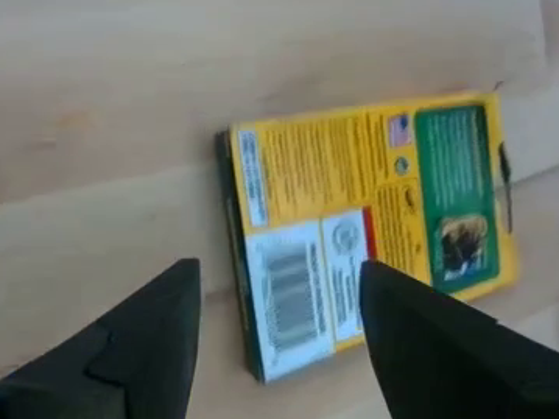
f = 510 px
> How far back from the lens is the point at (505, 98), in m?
It's about 0.199 meters away.
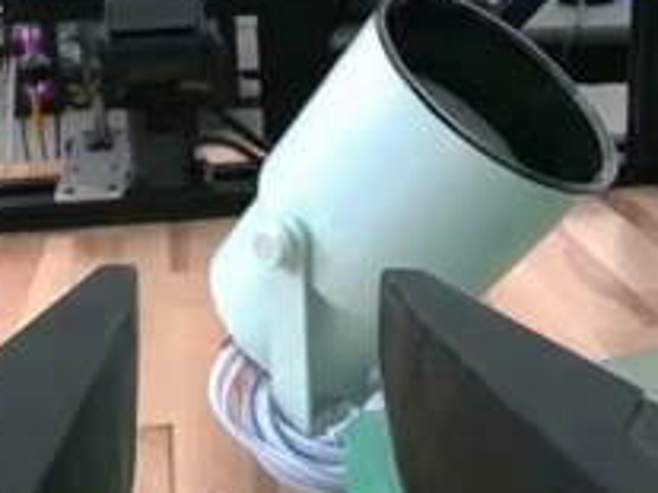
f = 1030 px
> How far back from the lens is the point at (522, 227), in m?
It's about 0.334 meters away.
